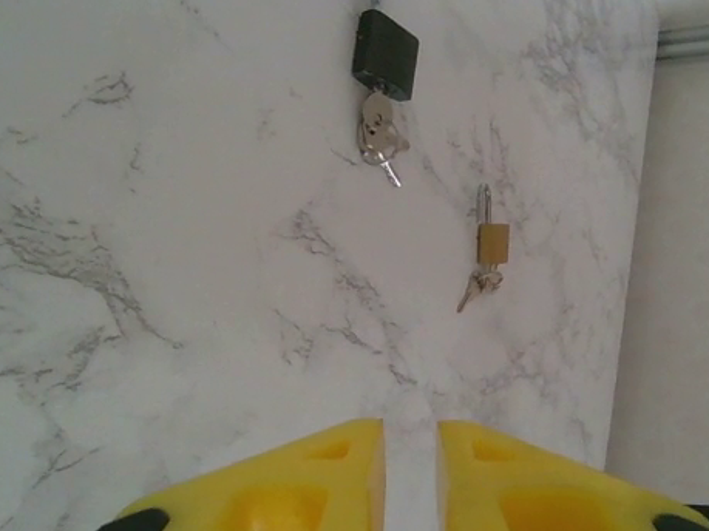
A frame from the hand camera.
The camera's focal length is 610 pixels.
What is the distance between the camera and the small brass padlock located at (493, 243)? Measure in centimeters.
35.8 centimeters.
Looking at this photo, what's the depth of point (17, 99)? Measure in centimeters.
15.4 centimeters.
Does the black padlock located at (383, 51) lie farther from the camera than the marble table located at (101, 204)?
Yes.
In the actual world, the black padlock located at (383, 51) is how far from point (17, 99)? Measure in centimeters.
14.6 centimeters.
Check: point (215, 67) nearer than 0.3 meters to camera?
Yes.
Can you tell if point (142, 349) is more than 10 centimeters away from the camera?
Yes.
